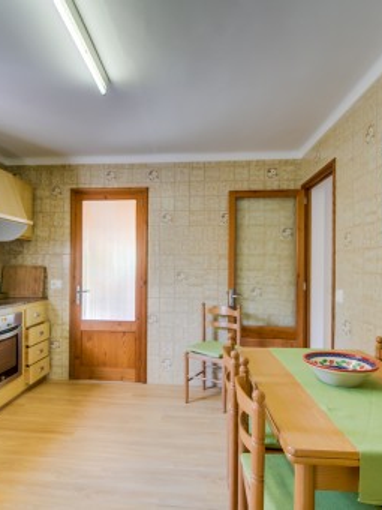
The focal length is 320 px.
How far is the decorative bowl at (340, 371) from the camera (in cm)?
144.3
